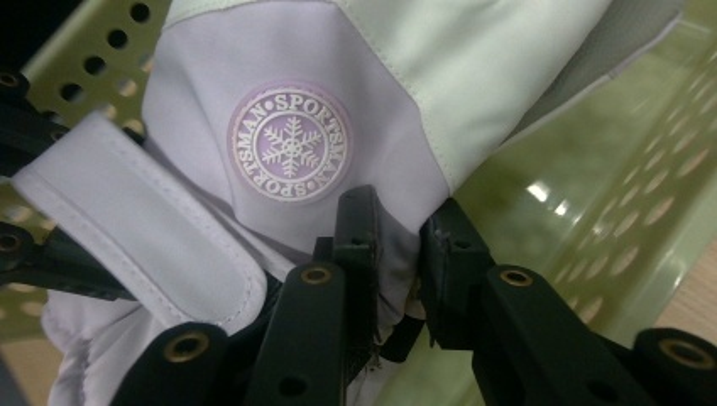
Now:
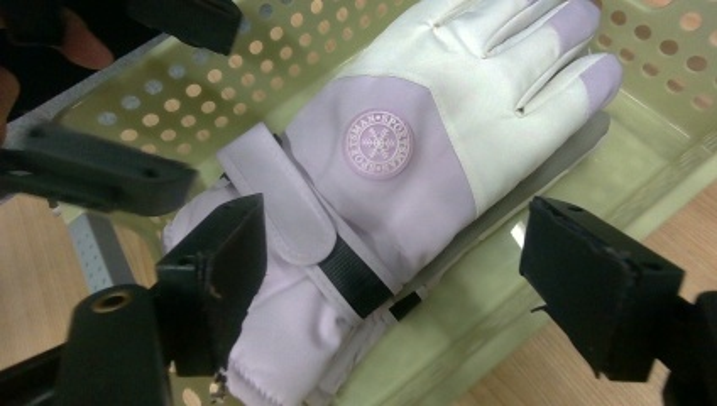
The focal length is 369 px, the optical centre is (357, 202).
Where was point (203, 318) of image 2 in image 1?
on the gripper
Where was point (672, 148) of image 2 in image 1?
[692, 50]
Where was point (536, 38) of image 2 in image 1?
out of view
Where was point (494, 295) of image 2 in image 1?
hidden
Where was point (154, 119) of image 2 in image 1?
hidden
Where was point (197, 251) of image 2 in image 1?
on the gripper
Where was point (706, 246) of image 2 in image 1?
out of view
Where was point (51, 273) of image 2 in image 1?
out of view
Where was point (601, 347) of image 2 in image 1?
on the gripper
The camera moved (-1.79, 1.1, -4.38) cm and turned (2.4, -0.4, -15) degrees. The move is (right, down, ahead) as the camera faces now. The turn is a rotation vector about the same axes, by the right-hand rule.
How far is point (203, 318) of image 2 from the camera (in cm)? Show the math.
Same point in image 1: it moves with the camera, so can't triangulate
Depth ~ 5.9 cm
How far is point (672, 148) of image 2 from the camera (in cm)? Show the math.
Same point in image 1: (692, 50)
Lens distortion: small
Corrected for the turn = (692, 50) rotated by (-2.4, 0.4, 15) degrees = (719, 158)
Disparity in x = 719 - 672 = 47 px
Pixels from centre = 719 - 357 = 362 px
Depth = (focal length * move right - pixels from centre * move ahead) / disparity = (369 * (-1.79) - 362 * (-4.38)) / 47 = (-660.51 - (-1585.56)) / 47 = 925.05 / 47 = 19.7 cm
